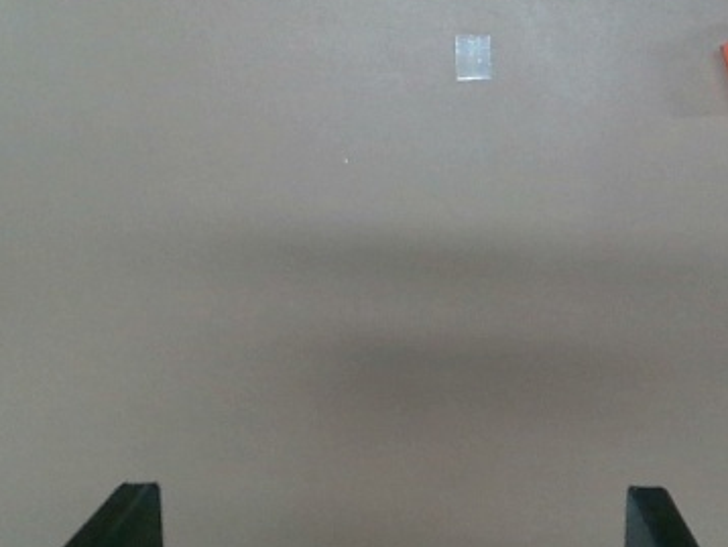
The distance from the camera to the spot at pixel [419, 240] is 554 millimeters.
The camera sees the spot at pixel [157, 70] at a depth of 558 millimeters.
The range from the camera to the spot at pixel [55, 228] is 593 millimeters.
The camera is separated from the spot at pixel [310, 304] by 576 millimeters.
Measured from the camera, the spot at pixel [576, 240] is 537 millimeters away.
